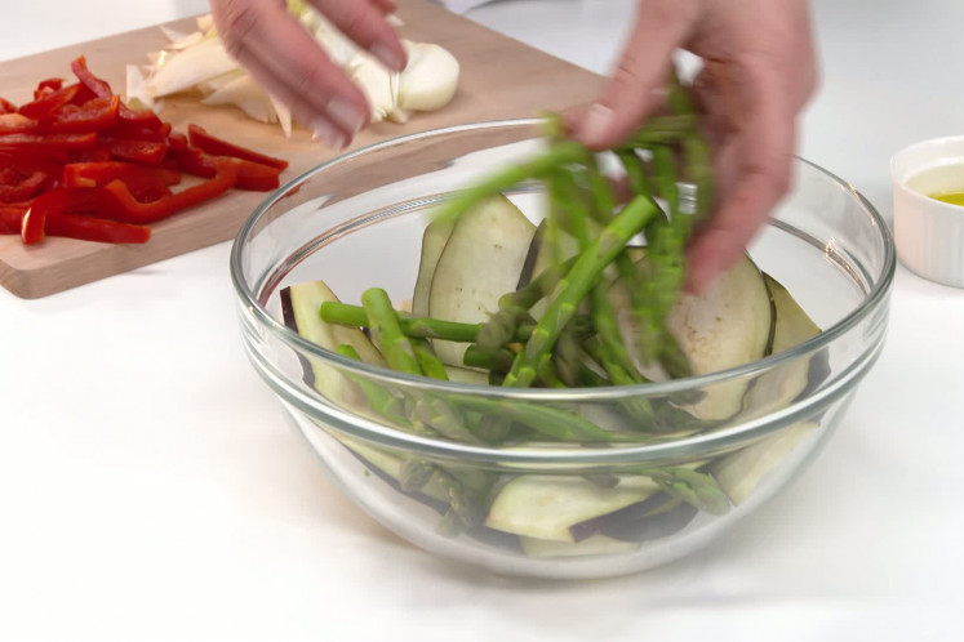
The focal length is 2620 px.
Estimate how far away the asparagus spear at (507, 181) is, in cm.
91.9
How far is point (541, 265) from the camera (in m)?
0.966
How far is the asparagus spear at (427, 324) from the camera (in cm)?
95.4
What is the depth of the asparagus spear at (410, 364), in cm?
95.3
